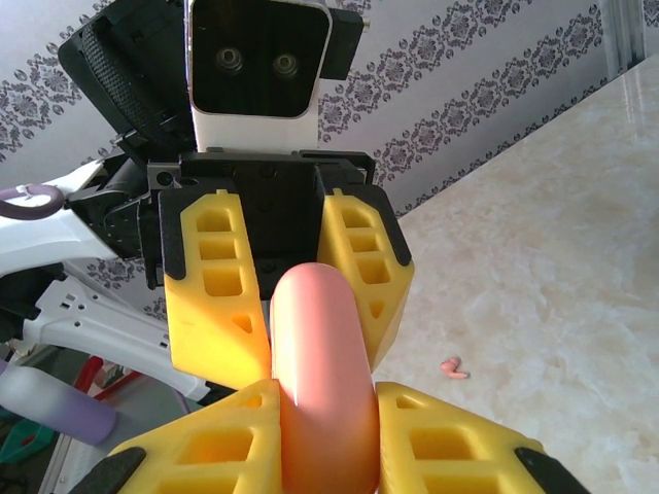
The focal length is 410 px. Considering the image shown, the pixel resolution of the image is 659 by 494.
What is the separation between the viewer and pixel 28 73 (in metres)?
0.545

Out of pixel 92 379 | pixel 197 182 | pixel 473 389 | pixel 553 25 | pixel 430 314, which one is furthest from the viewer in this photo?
pixel 92 379

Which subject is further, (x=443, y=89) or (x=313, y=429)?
(x=443, y=89)

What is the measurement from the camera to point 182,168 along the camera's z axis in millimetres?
150

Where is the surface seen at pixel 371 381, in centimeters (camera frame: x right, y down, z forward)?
(0.9, 2.8, 8.6)

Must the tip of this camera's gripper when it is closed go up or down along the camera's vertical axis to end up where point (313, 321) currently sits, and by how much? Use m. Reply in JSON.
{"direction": "up", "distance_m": 0.019}

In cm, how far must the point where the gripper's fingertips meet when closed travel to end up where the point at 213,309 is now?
4.1

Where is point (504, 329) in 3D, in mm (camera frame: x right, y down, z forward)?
(205, 92, 475)

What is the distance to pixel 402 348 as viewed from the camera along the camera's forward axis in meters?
0.536

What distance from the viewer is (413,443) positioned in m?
0.068

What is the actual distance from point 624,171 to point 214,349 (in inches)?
24.10

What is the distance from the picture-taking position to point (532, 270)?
20.00 inches

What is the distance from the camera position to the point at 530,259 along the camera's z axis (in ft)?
1.703

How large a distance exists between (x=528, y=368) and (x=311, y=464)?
1.394 feet

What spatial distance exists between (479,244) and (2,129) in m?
0.704

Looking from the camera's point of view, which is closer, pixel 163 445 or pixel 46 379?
pixel 163 445

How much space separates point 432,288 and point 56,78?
601 mm

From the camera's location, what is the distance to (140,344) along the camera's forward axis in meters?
0.434

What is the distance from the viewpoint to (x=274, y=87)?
5.40 inches

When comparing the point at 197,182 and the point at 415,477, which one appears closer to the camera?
the point at 415,477

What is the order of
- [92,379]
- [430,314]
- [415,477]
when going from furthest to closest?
[92,379], [430,314], [415,477]

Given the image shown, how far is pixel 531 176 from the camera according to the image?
0.616 m

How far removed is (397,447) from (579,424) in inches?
15.75

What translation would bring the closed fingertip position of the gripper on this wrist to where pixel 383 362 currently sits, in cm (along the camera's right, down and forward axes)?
(7.1, 11.2, 44.2)

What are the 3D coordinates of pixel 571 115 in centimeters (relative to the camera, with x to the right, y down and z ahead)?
(39.9, -22.3, 66.0)

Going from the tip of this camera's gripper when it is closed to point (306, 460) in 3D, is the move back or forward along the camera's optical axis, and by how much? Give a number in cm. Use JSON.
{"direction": "back", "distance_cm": 1.8}

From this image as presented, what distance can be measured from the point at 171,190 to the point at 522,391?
1.361 feet
